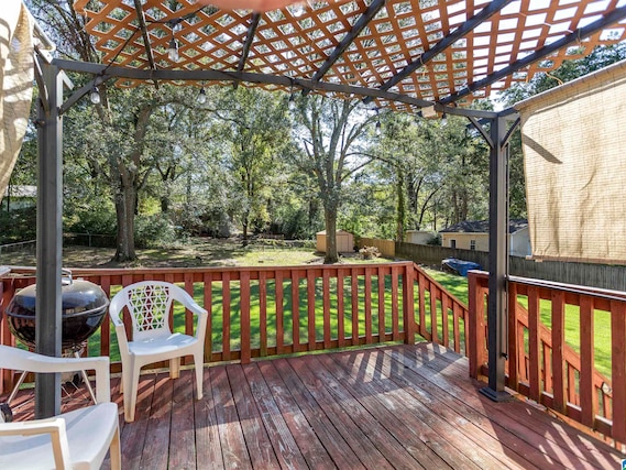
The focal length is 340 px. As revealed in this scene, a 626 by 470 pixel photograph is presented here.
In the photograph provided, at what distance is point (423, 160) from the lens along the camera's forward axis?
1366 cm

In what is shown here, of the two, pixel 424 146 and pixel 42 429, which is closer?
pixel 42 429

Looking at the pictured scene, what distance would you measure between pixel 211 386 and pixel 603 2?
3.34 meters

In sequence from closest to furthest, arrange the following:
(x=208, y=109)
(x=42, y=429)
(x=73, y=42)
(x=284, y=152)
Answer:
1. (x=42, y=429)
2. (x=73, y=42)
3. (x=208, y=109)
4. (x=284, y=152)

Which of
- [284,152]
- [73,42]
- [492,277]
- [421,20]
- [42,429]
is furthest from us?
[284,152]

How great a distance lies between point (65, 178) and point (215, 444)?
10.4 meters

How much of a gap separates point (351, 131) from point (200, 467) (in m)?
13.9

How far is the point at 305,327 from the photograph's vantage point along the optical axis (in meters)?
6.22

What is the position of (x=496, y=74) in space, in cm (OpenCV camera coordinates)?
(127, -112, 245)

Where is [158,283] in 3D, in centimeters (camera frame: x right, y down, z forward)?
(-131, 41, 286)

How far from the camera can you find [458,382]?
9.29ft

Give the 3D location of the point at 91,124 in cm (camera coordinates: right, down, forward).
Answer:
(-552, -274, 831)

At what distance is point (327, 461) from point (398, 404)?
2.67 feet

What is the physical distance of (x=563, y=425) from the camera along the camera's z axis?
2256 mm

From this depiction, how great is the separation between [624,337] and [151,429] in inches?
111

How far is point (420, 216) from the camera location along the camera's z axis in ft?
81.8

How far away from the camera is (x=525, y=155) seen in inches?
91.2

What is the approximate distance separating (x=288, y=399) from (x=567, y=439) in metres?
1.72

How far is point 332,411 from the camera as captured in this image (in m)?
2.36

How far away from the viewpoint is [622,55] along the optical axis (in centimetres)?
1153

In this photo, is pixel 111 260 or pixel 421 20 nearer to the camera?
pixel 421 20

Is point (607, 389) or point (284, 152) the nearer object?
point (607, 389)

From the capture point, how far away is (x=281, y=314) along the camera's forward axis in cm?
328
